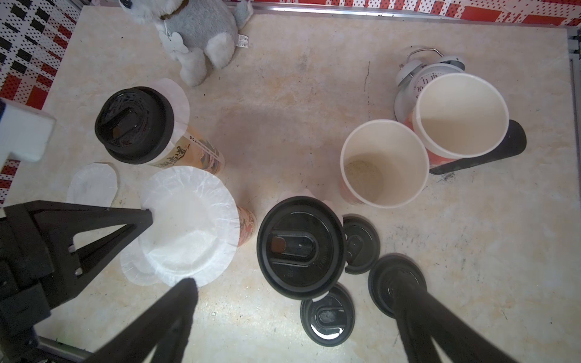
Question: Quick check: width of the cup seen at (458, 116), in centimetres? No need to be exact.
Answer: 9 centimetres

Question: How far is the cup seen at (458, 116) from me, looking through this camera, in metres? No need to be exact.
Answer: 0.24 metres

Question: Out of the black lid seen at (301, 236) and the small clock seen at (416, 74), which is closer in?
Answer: The black lid

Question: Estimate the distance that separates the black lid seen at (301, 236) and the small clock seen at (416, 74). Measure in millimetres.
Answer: 338 millimetres

